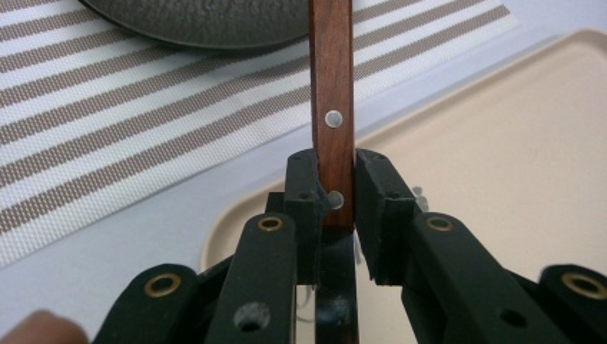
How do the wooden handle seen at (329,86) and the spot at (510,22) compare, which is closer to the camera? wooden handle seen at (329,86)
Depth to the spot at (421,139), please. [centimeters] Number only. 20.1
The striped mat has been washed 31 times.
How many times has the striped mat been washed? 31 times.
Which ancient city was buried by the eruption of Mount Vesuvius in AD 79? Pompeii was buried by the eruption of Mount Vesuvius in AD 79.
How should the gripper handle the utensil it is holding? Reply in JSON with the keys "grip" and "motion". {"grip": "Keep a firm, even hold so it doesn't twist or slip", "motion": "Move slowly and keep it clear of the dark dish and the tray's rim"}
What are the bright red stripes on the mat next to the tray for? The stripes are grey-brown, not bright red; they look decorative.
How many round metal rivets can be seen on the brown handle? Two round metal rivets can be seen on the handle.
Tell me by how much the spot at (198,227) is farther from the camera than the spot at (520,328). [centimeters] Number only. 11.2
